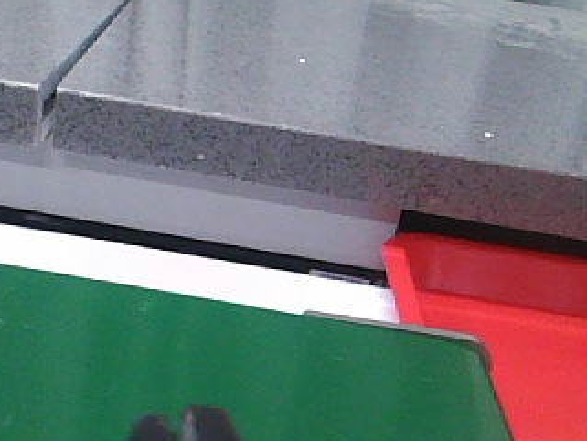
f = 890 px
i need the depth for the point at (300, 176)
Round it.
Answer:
52 centimetres.
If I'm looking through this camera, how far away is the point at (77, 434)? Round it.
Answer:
28 centimetres.
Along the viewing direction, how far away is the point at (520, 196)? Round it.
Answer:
52 centimetres.
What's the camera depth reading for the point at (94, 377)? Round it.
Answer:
31 centimetres.
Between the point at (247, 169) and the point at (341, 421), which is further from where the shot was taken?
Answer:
The point at (247, 169).
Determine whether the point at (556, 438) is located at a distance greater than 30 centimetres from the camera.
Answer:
Yep.
